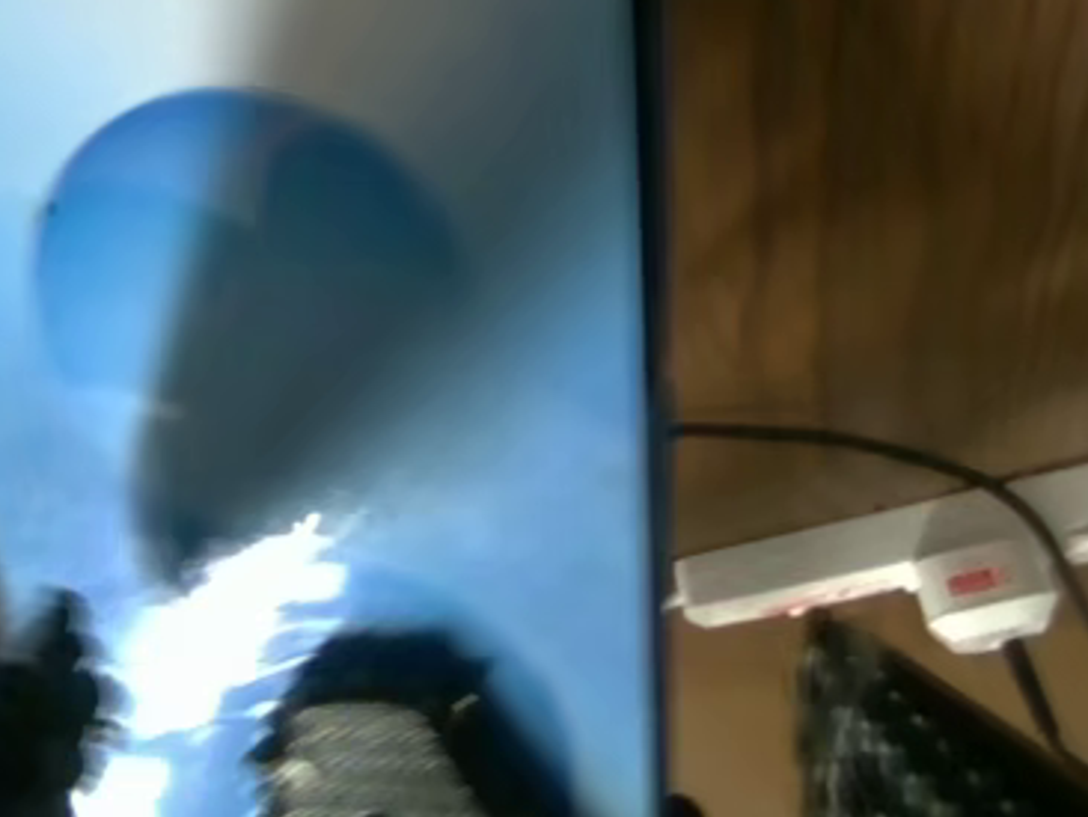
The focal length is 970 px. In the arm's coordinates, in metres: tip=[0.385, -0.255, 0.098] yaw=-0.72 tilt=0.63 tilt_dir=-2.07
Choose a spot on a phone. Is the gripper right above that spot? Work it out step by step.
Phone: pixel (230, 37)
Going straight down, the gripper lands at: (431, 588)
Error right in the image ≈ -0.011 m
Error up in the image ≈ 0.041 m
Image right, in the arm's axes = (cos(yaw), sin(yaw)) = (cos(-0.72), sin(-0.72)) = (0.752, -0.659)
Image up, in the arm's axes = (-sin(yaw), cos(yaw)) = (0.659, 0.752)
Move = error right · image right + error up · image up = -0.011 · (0.752, -0.659) + 0.041 · (0.659, 0.752) = (0.019, 0.038) m
New position = tip + move = (0.385, -0.255) + (0.019, 0.038) = (0.404, -0.217) m
Distance to move = √(0.019² + 0.038²) = 0.042 m
Lined up (within 0.02 m)? 0.042 ≥ 0.02, so no
